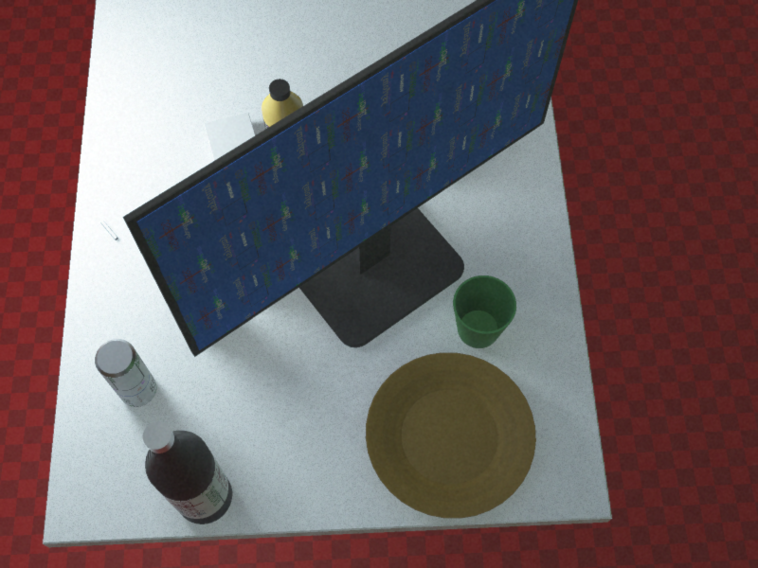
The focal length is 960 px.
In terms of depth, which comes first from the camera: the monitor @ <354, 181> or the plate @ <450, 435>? the monitor
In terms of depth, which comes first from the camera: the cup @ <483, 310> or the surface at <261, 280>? the surface at <261, 280>
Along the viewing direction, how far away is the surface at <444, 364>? approximately 4.4 ft
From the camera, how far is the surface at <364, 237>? approximately 4.2 ft
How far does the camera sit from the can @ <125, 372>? approximately 4.0 ft
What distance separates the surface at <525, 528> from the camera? approximately 7.1 ft
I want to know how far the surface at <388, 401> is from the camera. approximately 4.3 ft
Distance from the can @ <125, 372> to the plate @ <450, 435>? approximately 1.5 ft
